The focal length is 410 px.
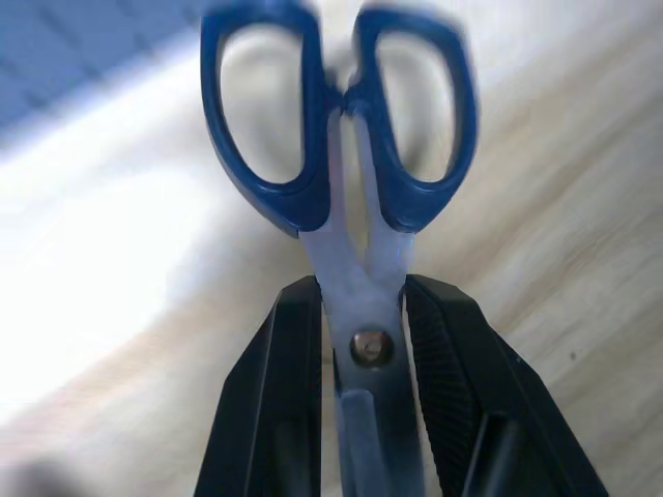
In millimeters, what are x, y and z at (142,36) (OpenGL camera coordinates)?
(-74, 84, -158)

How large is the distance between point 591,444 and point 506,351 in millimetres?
79

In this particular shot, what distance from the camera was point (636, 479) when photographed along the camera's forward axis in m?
0.12

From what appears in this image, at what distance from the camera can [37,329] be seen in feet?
0.45

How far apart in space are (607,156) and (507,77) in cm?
4.8

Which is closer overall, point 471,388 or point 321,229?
point 471,388

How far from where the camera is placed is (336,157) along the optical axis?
102 mm

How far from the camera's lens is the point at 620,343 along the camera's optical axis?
12.8cm

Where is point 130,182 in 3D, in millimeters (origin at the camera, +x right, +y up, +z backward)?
(-75, 25, -150)

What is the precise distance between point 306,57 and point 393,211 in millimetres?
48

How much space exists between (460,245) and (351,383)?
0.07m

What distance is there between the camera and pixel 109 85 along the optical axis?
0.16 meters

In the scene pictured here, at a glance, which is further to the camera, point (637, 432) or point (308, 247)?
point (637, 432)

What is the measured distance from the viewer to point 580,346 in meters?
0.13

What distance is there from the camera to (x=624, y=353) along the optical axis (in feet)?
0.42

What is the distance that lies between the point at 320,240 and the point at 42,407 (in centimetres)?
11.0

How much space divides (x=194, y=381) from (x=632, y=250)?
152mm

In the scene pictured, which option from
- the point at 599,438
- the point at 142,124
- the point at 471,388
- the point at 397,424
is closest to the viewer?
the point at 471,388

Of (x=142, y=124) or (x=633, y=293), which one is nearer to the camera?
(x=633, y=293)

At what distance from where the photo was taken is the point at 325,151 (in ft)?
0.32

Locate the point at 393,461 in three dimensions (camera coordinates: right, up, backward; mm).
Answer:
(12, -42, -81)

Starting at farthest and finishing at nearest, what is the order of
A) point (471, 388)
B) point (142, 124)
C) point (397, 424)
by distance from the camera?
point (142, 124)
point (397, 424)
point (471, 388)

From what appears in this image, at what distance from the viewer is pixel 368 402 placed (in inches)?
3.37
